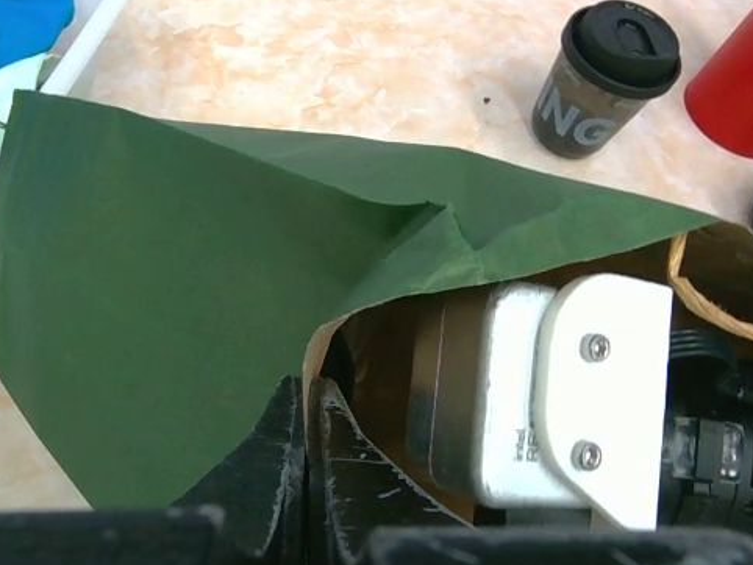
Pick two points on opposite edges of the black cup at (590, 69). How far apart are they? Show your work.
Physical size ≈ 7.7 cm
Edges: (561, 40), (635, 114)
Apparent size = √((635 − 561)² + (114 − 40)²) = 105 px
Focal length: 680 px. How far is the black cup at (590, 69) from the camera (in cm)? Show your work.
Distance = focal length × physical size / apparent size = 680 × 7.7 / 105 = 49.9 cm
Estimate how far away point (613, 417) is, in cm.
12.5
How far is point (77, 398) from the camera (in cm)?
21.8
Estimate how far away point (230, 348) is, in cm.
17.0
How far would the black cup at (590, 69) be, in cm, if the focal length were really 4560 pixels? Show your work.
Distance = focal length × physical size / apparent size = 4560 × 7.7 / 105 = 334.4 cm
